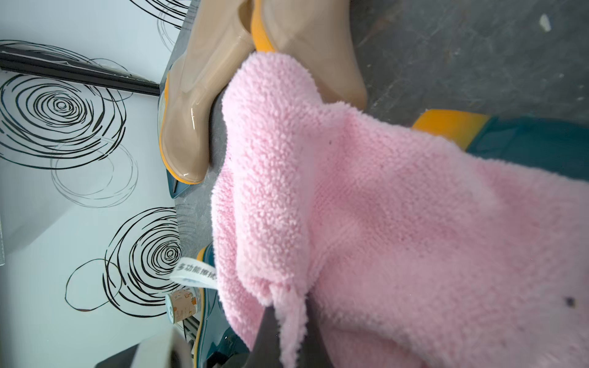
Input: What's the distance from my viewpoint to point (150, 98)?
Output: It's 0.733 m away.
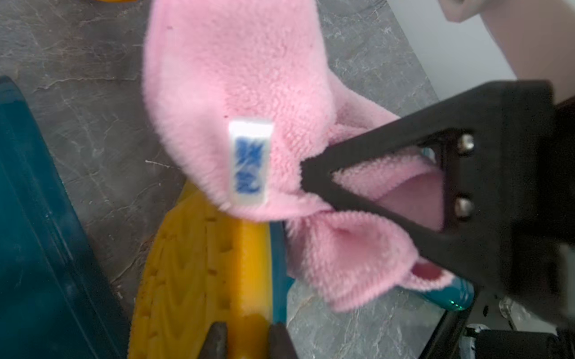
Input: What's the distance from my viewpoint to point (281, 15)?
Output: It's 0.112 m away.
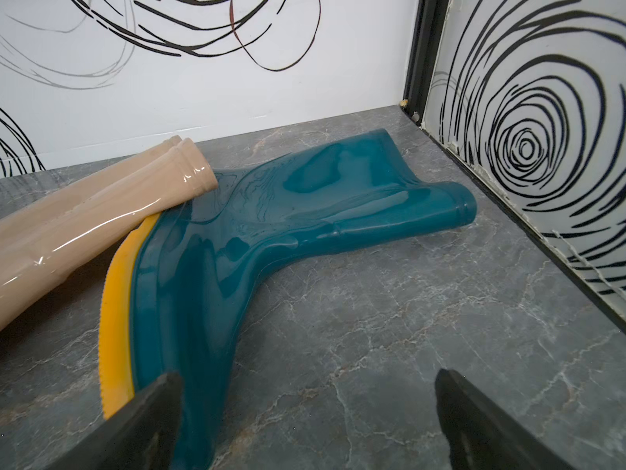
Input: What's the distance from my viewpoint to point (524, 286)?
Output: It's 0.204 m away.
